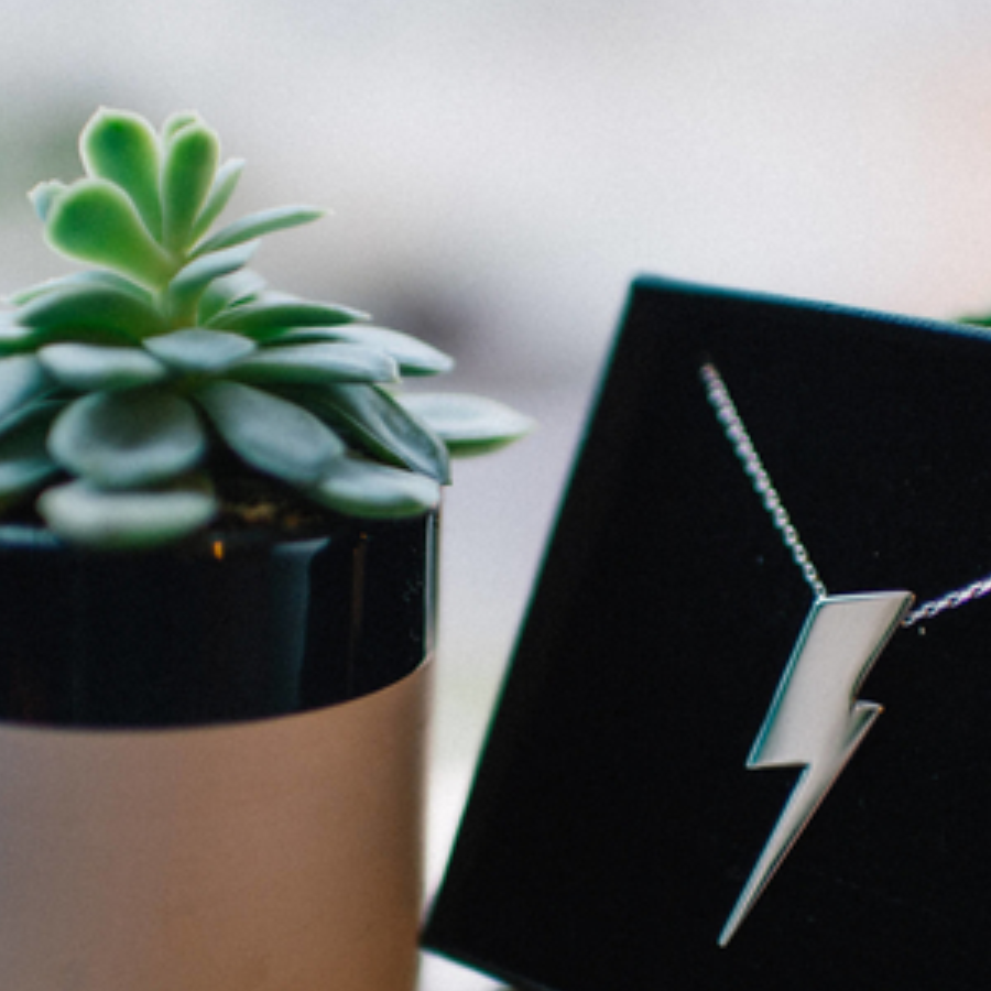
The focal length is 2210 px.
What is the Euclidean distance between the green succulent leaf at 127,513 and the silver chain at 966,589? Use a full sentence.
=> The straight-line distance between the green succulent leaf at 127,513 and the silver chain at 966,589 is 10.6cm.
whats closer to the camera the silver chain at 966,589 or the green succulent leaf at 127,513
Use a full sentence.
=> When the silver chain at 966,589 and the green succulent leaf at 127,513 are compared by distance to the camera, the closer is the green succulent leaf.
How far into the scene is the necklace at 853,649, counting from the camera? Tell me briefly.
=> The scene depth at the necklace at 853,649 is 28.4cm.
